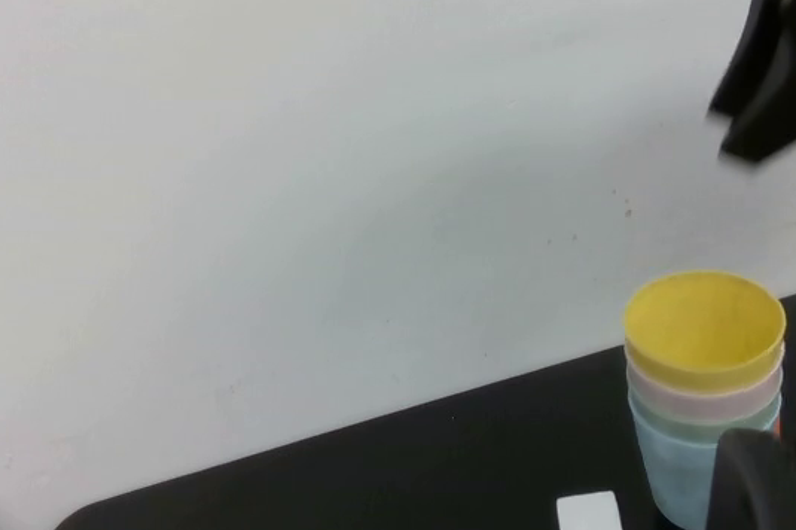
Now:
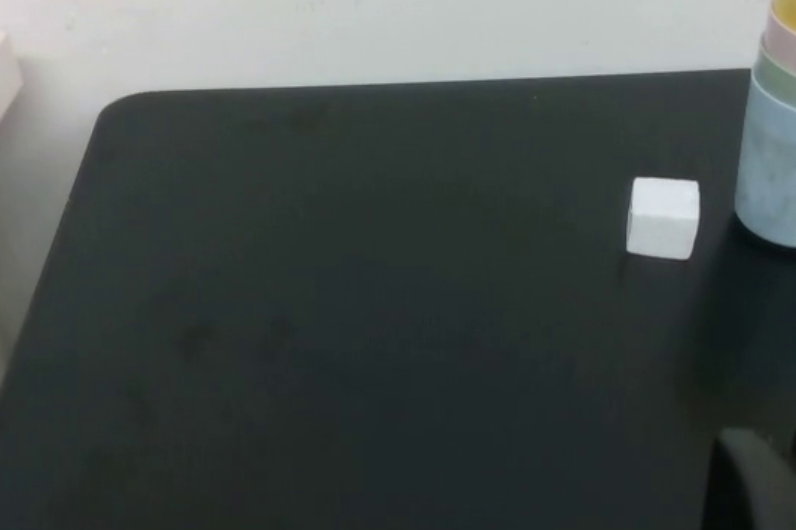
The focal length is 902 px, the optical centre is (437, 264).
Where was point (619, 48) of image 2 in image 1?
[517, 352]
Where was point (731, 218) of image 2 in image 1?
[656, 514]
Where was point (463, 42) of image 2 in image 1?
[377, 383]
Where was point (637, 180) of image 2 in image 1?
[559, 502]
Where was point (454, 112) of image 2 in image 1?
[383, 453]
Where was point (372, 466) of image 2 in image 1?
out of view
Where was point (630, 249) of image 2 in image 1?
out of view
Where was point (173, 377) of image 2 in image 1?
out of view
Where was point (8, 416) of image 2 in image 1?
out of view
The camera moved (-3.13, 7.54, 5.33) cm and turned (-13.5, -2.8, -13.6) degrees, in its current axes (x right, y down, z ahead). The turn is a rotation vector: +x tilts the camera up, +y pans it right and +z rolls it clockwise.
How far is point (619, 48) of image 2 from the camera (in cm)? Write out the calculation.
Same point in image 1: (517, 352)
Lens distortion: small
Corrected for the turn = (517, 352) rotated by (13.5, 2.8, 13.6) degrees = (564, 162)
Disparity in y = 162 − 48 = 114 px
Pixels from centre = 162 − 264 = -102 px
Depth = (focal length × move down − pixels from centre × move ahead) ÷ disparity = (902 × 7.54 − (-102) × 5.33) ÷ 114 = (6801.08 − (-543.66)) ÷ 114 = 7344.74 ÷ 114 = 64.4 cm
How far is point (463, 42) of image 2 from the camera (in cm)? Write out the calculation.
Same point in image 1: (377, 383)
Lens distortion: small
Corrected for the turn = (377, 383) rotated by (13.5, 2.8, 13.6) degrees = (420, 159)
Disparity in y = 159 − 42 = 117 px
Pixels from centre = 159 − 264 = -105 px
Depth = (focal length × move down − pixels from centre × move ahead) ÷ disparity = (902 × 7.54 − (-105) × 5.33) ÷ 117 = (6801.08 − (-559.65)) ÷ 117 = 7360.73 ÷ 117 = 62.9 cm
